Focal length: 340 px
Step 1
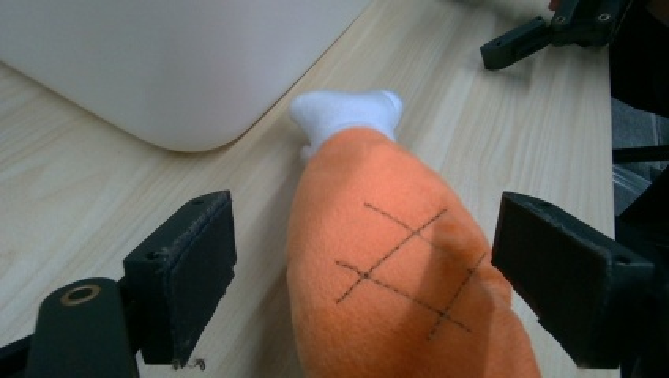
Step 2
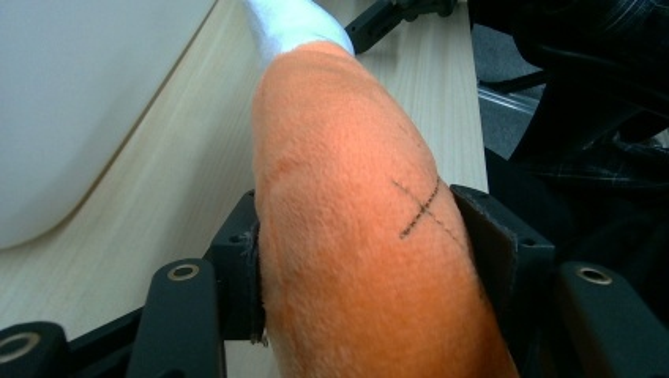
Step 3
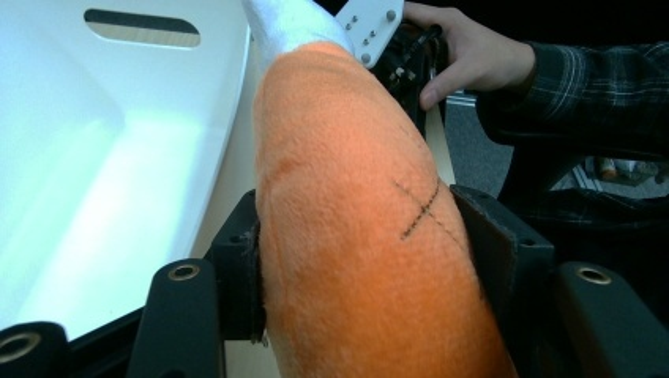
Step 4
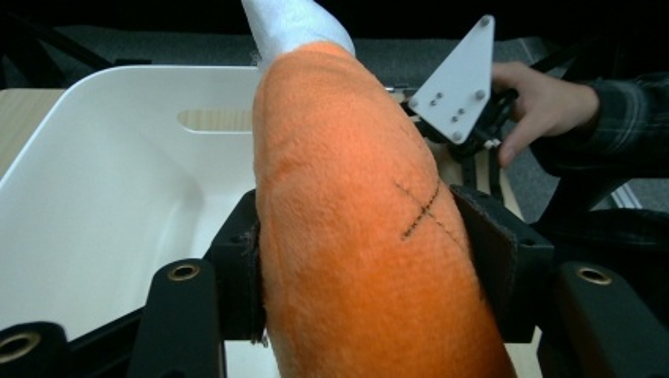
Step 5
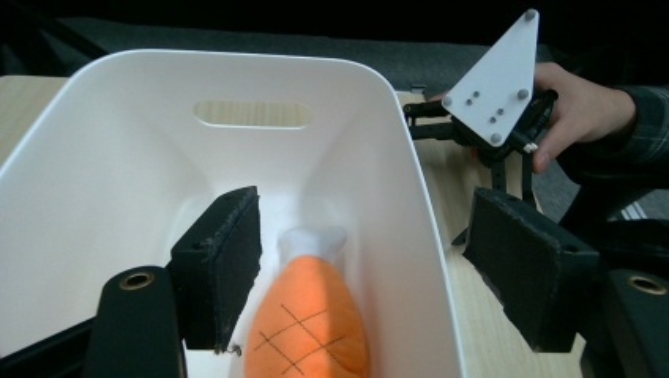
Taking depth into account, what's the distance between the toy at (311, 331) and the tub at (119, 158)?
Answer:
17.2 centimetres
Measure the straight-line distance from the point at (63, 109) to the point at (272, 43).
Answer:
132.5 centimetres
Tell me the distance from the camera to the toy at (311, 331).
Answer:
21.4 centimetres
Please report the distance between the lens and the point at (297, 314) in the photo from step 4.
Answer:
6.6 centimetres
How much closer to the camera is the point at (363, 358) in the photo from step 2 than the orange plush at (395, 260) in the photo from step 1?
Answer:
3.9 centimetres
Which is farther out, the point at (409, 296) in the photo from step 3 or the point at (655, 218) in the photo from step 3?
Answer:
the point at (655, 218) in the photo from step 3
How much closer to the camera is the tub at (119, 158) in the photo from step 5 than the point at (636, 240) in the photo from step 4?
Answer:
17.6 centimetres
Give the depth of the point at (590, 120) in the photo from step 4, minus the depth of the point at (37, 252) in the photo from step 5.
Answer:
14.8 centimetres
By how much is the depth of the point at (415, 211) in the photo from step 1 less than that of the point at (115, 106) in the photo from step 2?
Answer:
4.0 centimetres
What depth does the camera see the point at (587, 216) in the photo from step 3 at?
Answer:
38.9 centimetres
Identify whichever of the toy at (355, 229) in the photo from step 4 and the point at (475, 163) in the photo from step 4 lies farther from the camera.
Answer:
the point at (475, 163) in the photo from step 4
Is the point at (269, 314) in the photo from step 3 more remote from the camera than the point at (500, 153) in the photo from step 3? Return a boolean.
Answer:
false
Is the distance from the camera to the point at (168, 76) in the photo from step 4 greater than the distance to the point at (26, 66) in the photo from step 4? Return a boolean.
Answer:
false
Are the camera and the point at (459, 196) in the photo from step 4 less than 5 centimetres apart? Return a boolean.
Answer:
false
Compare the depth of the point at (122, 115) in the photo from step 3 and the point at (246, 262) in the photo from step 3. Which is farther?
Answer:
the point at (122, 115) in the photo from step 3
